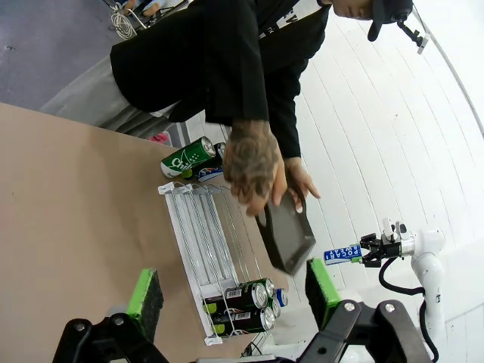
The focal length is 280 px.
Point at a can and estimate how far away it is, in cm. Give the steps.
Pixel: (200, 150)
Edges: (181, 148), (192, 167)
Size in the image = √((192 - 181)² + (167 - 148)²) = 22 px
Real size ≈ 4.9 cm
Distance = focal length × real size / size in the image = 280 × 4.9 / 22 = 62.4 cm
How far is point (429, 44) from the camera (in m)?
1.782
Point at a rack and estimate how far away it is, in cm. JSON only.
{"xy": [215, 261], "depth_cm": 69.1}
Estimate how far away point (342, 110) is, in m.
2.034
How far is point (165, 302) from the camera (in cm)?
48.7
